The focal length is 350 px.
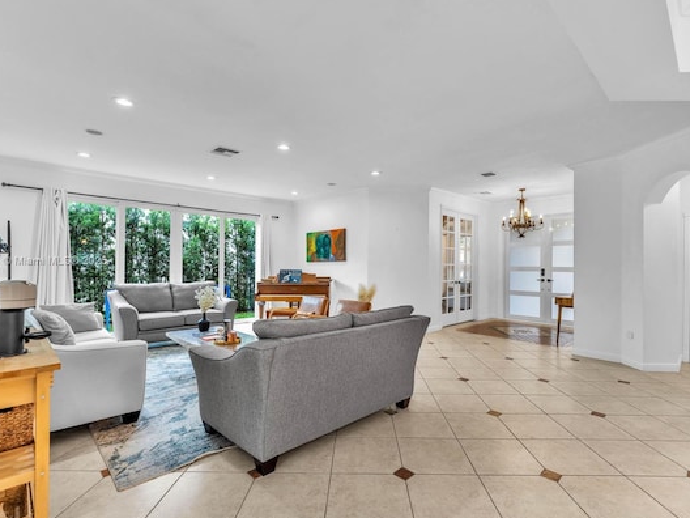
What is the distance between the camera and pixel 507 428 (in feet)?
8.63

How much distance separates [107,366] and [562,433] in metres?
3.33

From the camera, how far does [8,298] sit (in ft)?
5.02

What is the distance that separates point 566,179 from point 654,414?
3.89m

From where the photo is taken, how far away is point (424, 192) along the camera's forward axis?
6403mm

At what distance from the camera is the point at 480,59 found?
2390 millimetres

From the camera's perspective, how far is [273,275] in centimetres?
757

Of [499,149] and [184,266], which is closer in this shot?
[499,149]

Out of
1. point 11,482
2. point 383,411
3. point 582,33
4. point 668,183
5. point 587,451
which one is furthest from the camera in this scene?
point 668,183

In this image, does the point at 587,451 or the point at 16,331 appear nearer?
the point at 16,331

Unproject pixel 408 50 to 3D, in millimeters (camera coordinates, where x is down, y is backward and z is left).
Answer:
(-1364, -2318, -419)

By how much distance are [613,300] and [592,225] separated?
99 cm

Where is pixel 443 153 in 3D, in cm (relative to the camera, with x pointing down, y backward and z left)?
(-134, -449, -127)

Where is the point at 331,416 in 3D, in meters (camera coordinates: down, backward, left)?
(1.06, -2.38, 0.09)

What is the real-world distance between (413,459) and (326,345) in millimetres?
906

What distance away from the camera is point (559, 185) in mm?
5976

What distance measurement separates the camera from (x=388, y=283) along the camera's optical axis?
6451 mm

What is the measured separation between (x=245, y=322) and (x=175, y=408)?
4210mm

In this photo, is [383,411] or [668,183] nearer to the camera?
[383,411]

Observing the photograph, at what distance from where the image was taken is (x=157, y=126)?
370 cm

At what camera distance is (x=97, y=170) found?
5506 millimetres

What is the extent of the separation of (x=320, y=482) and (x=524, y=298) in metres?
6.64

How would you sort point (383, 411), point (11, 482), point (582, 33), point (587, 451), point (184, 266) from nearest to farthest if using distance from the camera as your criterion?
1. point (11, 482)
2. point (582, 33)
3. point (587, 451)
4. point (383, 411)
5. point (184, 266)
